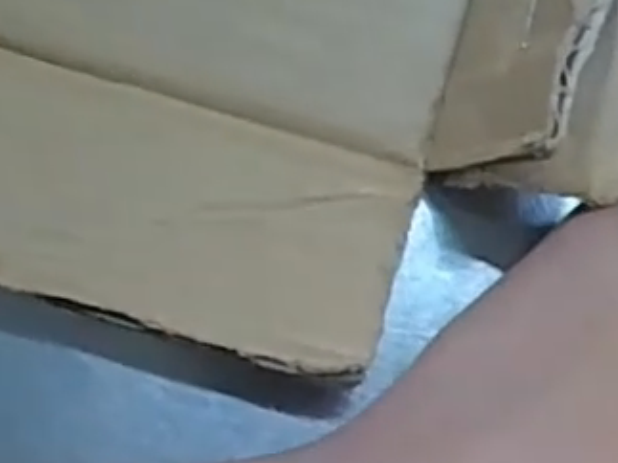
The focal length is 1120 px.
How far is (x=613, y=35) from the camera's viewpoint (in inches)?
5.72

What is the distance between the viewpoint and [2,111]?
168 millimetres

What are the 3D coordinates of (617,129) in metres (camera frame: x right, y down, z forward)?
(0.040, -0.013, 0.144)

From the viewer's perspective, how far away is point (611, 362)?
0.120 metres

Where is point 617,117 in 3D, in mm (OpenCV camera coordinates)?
(40, -15, 144)

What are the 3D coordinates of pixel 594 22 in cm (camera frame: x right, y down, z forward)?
(3.5, -2.6, 13.7)

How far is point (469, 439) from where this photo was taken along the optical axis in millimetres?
119

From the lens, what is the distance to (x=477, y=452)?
118mm

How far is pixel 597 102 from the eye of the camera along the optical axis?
0.144 m

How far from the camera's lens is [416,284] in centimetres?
16.1

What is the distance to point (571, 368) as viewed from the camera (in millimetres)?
121

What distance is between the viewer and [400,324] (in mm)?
158
